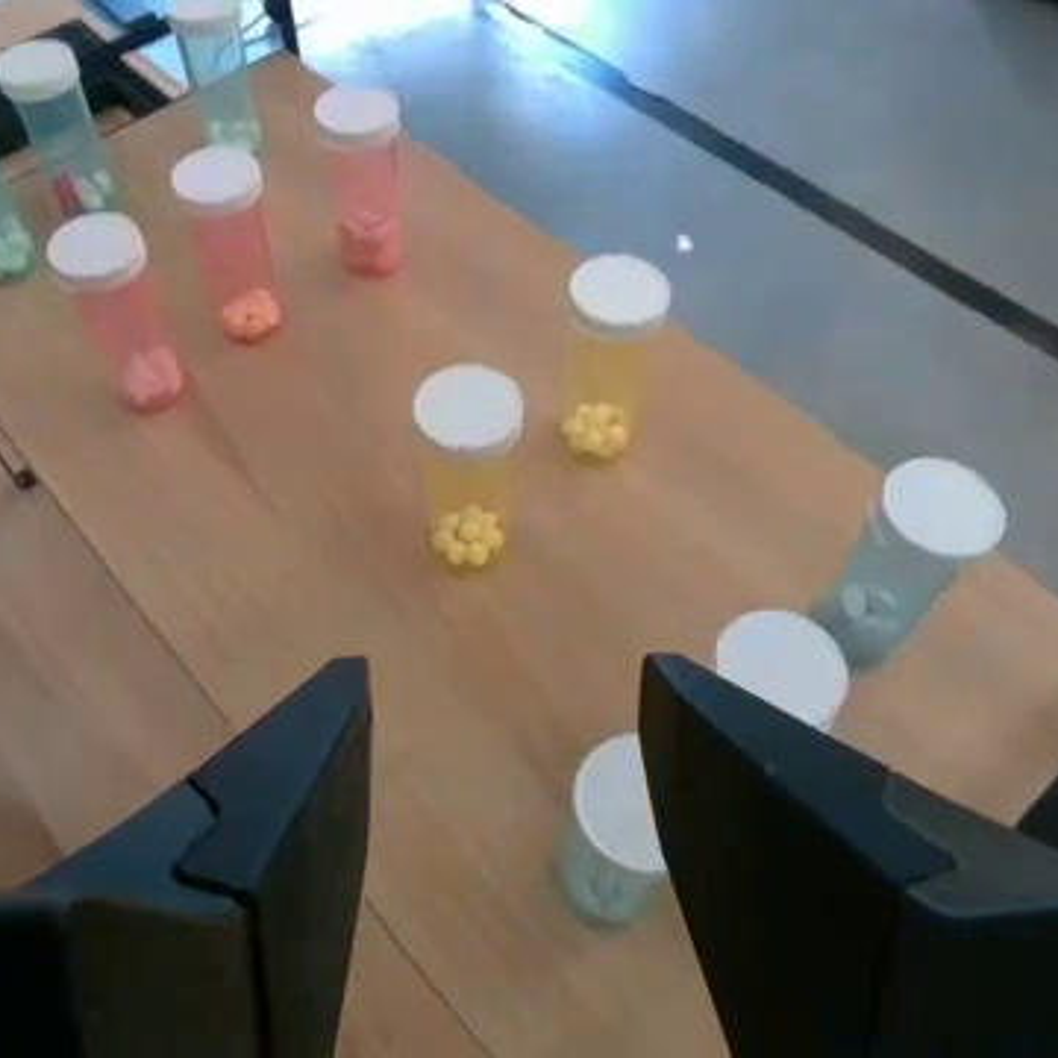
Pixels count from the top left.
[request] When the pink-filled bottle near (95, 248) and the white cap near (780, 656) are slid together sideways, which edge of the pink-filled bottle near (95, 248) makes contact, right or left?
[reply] Right
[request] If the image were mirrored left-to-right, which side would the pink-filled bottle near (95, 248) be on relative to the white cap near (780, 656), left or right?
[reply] Right
